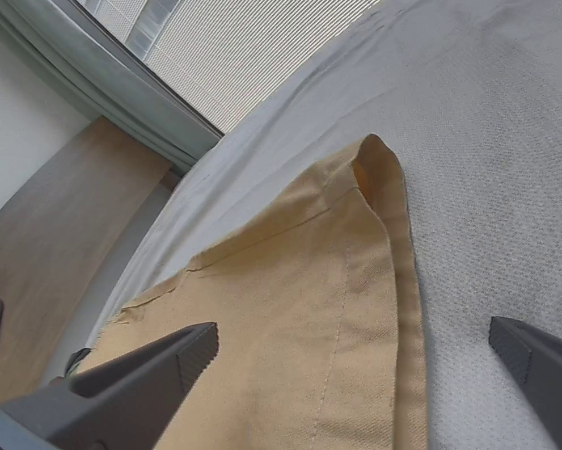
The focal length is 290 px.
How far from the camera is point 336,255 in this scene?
0.424ft

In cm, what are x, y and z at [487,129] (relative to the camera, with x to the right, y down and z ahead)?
(8.7, -4.0, 10.0)

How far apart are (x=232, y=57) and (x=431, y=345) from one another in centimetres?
114.5

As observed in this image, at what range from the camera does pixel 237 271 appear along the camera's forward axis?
19.8cm

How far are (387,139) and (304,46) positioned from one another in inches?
36.63

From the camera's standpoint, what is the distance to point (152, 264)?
1.842ft

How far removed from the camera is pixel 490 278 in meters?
0.073

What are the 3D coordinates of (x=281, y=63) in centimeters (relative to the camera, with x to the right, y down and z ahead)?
(-1.7, -57.3, 97.0)

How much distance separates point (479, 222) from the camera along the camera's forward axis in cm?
8.5

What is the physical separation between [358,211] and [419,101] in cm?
9.6

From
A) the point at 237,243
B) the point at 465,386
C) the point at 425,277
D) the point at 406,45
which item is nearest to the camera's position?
the point at 465,386

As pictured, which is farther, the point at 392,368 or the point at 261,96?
the point at 261,96

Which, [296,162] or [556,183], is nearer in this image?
[556,183]

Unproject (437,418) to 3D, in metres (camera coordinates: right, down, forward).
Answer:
(0.038, 0.054, 0.065)

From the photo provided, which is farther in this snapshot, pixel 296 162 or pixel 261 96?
pixel 261 96

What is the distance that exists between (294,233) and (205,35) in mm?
1096

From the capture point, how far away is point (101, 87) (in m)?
1.039

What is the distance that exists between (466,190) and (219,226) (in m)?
0.290

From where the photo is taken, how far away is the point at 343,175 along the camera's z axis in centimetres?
13.1

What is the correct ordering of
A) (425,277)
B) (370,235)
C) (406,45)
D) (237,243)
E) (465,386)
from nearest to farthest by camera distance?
(465,386), (425,277), (370,235), (237,243), (406,45)

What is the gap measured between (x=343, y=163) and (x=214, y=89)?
1.133 m

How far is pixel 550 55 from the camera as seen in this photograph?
0.275 ft

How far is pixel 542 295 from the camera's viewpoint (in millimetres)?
57
